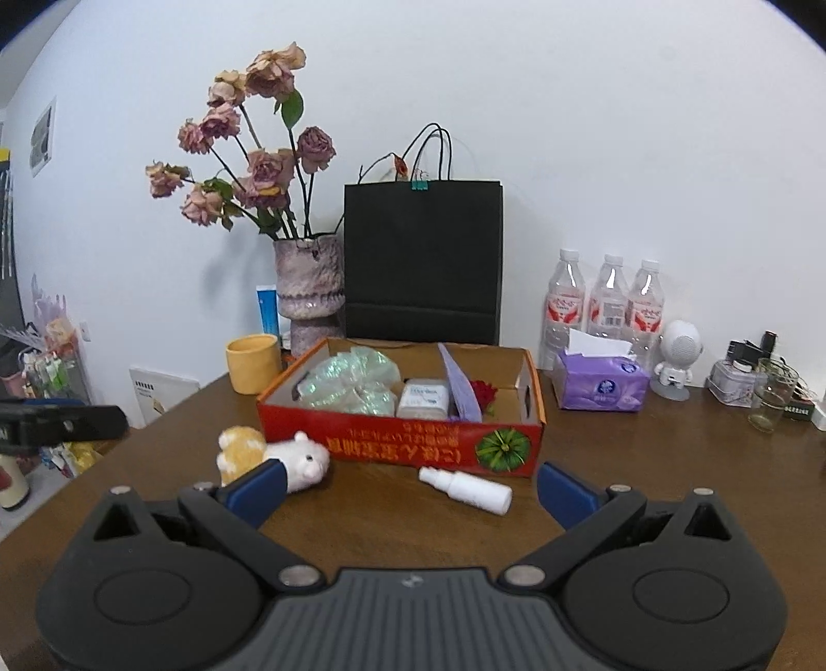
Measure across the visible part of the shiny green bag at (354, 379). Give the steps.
Physical span ≈ 12.5 cm
Endpoints: (302, 375), (398, 384)
Span in pixels = √((398 − 302)² + (384 − 375)²) = 96 px
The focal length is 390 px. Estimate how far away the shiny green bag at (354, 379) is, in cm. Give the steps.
Distance = focal length × physical span / span in pixels = 390 × 12.5 / 96 = 50.8 cm
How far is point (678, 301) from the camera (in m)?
0.565
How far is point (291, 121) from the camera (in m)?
0.413
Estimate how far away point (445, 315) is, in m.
0.589
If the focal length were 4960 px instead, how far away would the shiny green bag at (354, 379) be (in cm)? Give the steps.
Distance = focal length × physical span / span in pixels = 4960 × 12.5 / 96 = 645.8 cm
